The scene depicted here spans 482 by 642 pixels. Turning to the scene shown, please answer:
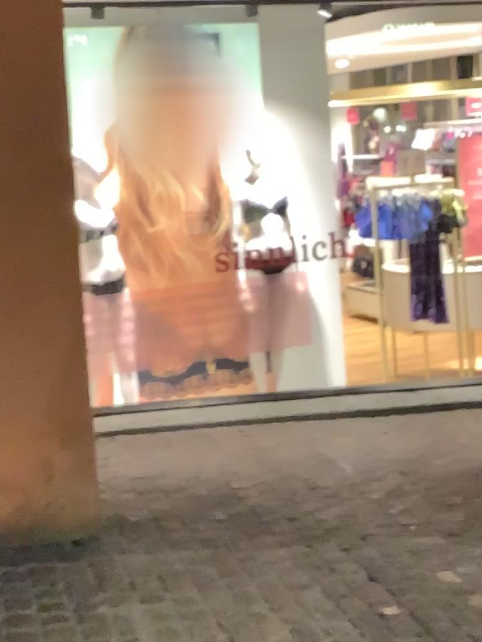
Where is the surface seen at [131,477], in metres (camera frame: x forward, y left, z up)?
(4.62, 0.47, -0.68)

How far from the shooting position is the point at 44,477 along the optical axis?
12.9ft

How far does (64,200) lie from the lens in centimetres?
381

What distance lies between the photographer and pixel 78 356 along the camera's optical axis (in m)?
3.94

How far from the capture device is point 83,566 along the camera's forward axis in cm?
371

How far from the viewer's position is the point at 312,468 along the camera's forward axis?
488cm

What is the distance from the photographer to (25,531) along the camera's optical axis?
12.8ft

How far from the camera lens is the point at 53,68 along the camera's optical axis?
372 cm

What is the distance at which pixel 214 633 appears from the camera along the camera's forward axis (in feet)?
10.7

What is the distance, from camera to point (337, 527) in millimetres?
4183
